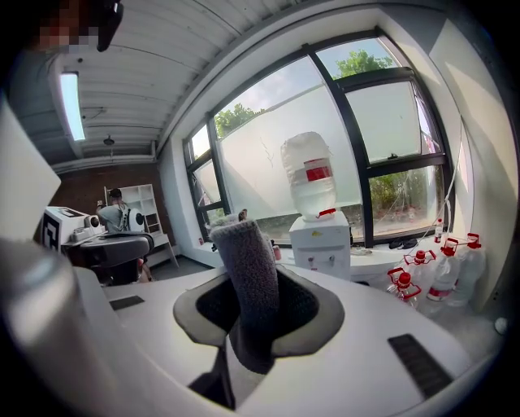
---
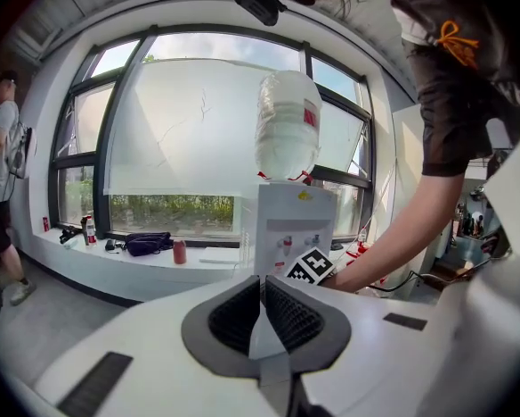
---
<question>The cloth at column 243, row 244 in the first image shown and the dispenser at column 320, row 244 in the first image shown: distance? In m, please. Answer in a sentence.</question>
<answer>Between the cloth at column 243, row 244 in the first image shown and the dispenser at column 320, row 244 in the first image shown, the distance is 0.62 m.</answer>
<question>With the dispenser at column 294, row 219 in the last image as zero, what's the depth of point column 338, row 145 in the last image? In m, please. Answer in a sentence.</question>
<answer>Relative to the camera, point column 338, row 145 in the last image is deeper than the dispenser at column 294, row 219 in the last image by 0.78 m.</answer>
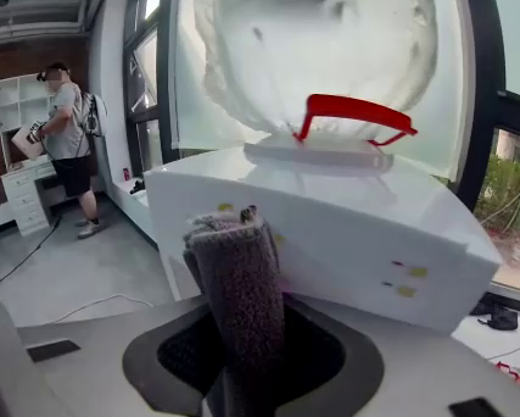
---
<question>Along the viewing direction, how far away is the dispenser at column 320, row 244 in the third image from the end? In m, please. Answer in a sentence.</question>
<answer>Relative to the camera, the dispenser at column 320, row 244 in the third image from the end sits at a depth of 0.57 m.</answer>
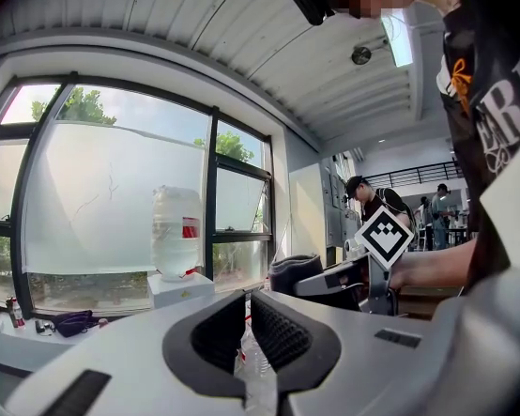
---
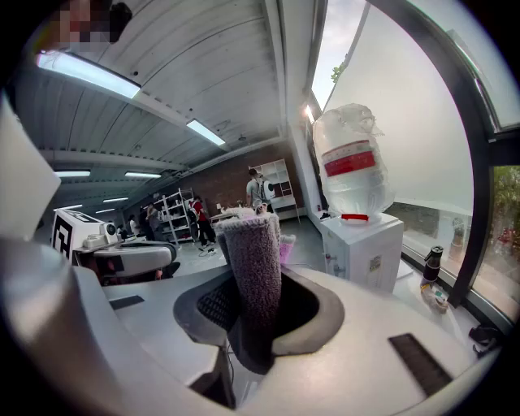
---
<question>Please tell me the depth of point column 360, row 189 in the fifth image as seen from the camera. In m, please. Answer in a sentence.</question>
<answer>The range from the camera to point column 360, row 189 in the fifth image is 0.39 m.</answer>
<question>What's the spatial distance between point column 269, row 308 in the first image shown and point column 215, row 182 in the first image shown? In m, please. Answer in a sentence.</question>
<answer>Taking depth into account, point column 269, row 308 in the first image shown and point column 215, row 182 in the first image shown are 2.11 m apart.</answer>
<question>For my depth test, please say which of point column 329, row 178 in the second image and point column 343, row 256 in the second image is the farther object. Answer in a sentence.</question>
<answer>Between point column 329, row 178 in the second image and point column 343, row 256 in the second image, the one lying at greater depth is point column 329, row 178 in the second image.</answer>
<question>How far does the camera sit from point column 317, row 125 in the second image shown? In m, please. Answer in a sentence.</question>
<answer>The scene depth at point column 317, row 125 in the second image shown is 0.45 m.</answer>
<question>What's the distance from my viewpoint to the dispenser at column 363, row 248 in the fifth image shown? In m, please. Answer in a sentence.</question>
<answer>The dispenser at column 363, row 248 in the fifth image shown sits 0.37 m from the camera.</answer>
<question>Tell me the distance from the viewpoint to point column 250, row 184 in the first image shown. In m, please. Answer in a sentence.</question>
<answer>The z-distance from the camera to point column 250, row 184 in the first image shown is 1.58 m.</answer>
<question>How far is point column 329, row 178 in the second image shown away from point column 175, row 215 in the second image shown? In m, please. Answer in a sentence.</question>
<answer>Measured point to point, point column 329, row 178 in the second image shown and point column 175, row 215 in the second image shown are 1.35 m apart.</answer>
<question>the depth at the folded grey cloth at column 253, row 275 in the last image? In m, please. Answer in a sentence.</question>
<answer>The folded grey cloth at column 253, row 275 in the last image appears at a camera distance of 0.07 m.</answer>
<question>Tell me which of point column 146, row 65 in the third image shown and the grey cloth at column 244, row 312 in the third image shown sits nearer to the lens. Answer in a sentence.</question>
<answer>Out of point column 146, row 65 in the third image shown and the grey cloth at column 244, row 312 in the third image shown, closest to the camera is the grey cloth at column 244, row 312 in the third image shown.</answer>
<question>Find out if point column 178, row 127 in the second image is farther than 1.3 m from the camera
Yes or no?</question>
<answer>no</answer>
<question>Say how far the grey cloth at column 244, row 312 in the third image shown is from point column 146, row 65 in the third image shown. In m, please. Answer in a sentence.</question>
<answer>The distance separating the grey cloth at column 244, row 312 in the third image shown and point column 146, row 65 in the third image shown is roughly 2.20 m.</answer>
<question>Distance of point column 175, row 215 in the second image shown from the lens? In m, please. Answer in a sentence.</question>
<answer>From the look of it, point column 175, row 215 in the second image shown is 0.95 m from the camera.</answer>
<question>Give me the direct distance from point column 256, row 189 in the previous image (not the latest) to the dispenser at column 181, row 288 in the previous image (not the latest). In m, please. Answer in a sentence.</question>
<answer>As the crow flies, point column 256, row 189 in the previous image (not the latest) to the dispenser at column 181, row 288 in the previous image (not the latest) is 1.53 m.</answer>
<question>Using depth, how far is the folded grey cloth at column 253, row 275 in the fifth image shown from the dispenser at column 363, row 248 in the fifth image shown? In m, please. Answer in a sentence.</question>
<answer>The real-world distance between the folded grey cloth at column 253, row 275 in the fifth image shown and the dispenser at column 363, row 248 in the fifth image shown is approximately 0.50 m.</answer>
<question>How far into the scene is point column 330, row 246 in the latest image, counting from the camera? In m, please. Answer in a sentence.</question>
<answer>The camera sees point column 330, row 246 in the latest image at a depth of 0.57 m.</answer>
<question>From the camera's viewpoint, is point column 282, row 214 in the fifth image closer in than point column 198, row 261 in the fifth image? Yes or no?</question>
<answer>no</answer>
